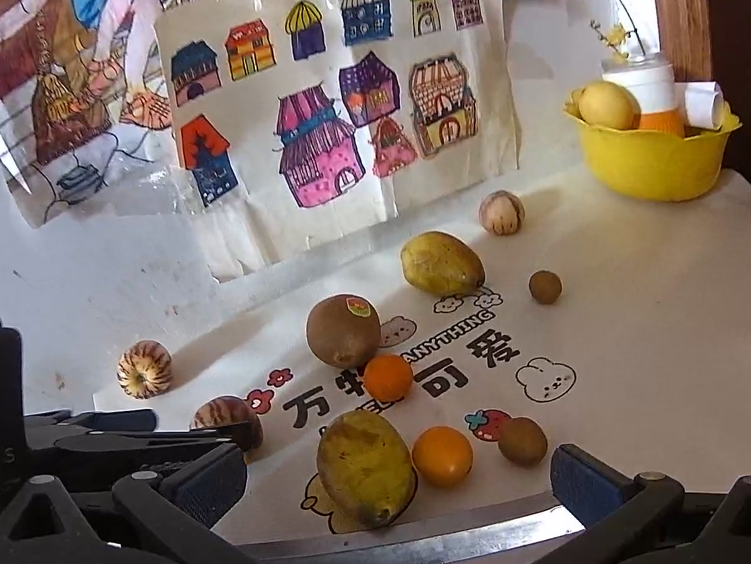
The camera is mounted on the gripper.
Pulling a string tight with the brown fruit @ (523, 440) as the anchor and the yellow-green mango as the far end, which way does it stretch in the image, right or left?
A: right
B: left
B: left

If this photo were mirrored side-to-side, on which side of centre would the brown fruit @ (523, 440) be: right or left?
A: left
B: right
A: left

